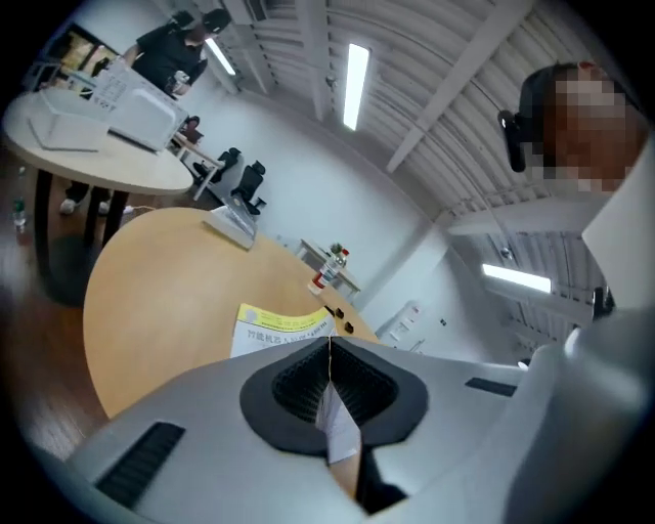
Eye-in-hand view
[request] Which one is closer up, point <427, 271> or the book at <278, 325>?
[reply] the book at <278, 325>
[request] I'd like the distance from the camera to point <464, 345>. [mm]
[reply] 3055 millimeters
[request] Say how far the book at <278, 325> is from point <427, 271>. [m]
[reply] 3.091 meters
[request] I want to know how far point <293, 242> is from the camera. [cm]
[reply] 288.4 centimeters
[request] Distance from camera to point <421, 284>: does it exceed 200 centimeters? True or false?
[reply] true
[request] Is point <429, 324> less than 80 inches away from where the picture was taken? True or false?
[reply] false
